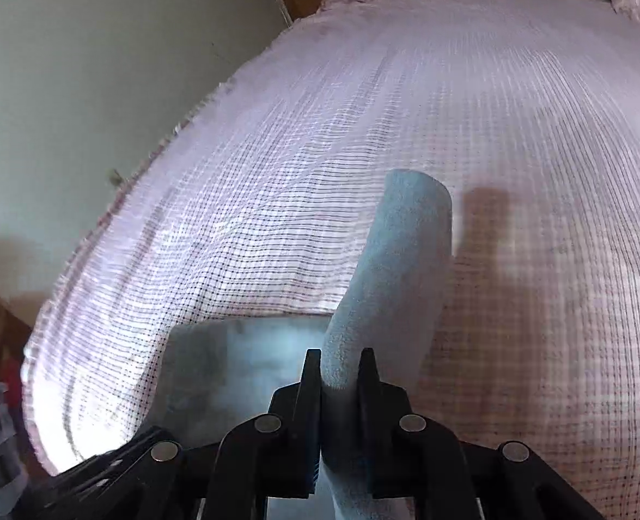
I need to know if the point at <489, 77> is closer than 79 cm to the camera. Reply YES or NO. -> YES
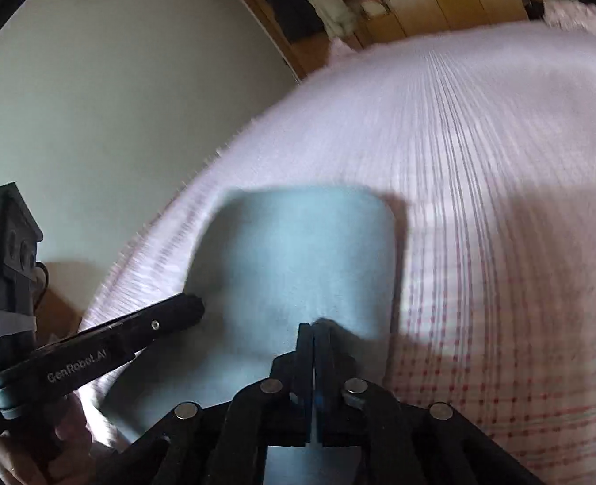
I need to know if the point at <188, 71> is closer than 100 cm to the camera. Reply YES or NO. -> NO
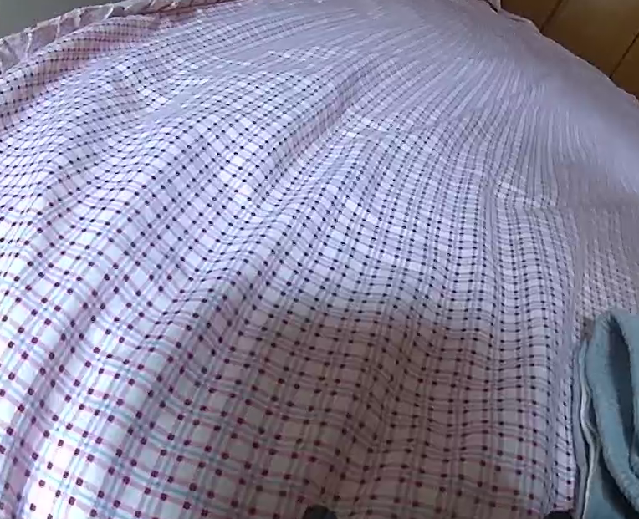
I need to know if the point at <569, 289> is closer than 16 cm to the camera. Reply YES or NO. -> NO
